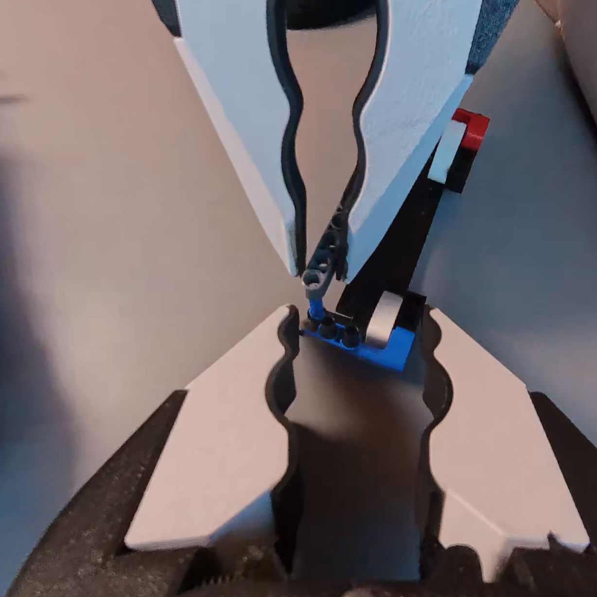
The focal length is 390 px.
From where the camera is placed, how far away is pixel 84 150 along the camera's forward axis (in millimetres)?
207

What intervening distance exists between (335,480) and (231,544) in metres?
0.079

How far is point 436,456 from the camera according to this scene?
0.070 metres

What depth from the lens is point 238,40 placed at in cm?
9.3

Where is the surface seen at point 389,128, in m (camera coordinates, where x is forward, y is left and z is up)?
(0.097, -0.023, 0.039)

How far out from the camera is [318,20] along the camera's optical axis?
0.748 ft

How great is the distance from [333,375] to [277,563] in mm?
96

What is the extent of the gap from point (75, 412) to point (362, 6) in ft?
0.801

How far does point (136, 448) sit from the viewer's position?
3.18 inches

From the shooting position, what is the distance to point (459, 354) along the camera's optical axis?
100 millimetres

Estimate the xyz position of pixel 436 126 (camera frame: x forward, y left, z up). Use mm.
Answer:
(96, -34, 41)

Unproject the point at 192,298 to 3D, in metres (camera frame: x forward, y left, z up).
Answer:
(0.170, 0.041, -0.002)

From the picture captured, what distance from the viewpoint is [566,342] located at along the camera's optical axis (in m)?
0.144

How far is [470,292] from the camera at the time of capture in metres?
0.158

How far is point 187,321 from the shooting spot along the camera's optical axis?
0.166 metres
